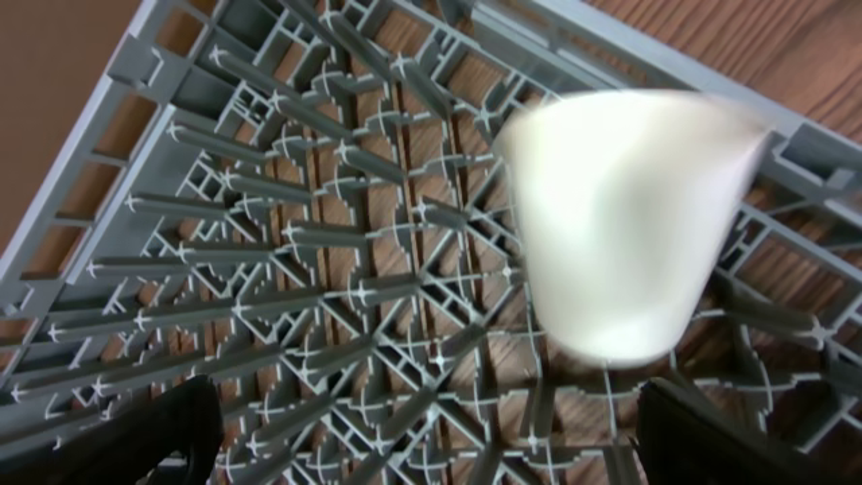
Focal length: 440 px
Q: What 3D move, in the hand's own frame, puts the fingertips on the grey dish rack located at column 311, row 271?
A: 3.3 in left, 3.1 in down, 8.0 in forward
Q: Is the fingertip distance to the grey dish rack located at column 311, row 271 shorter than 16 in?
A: yep
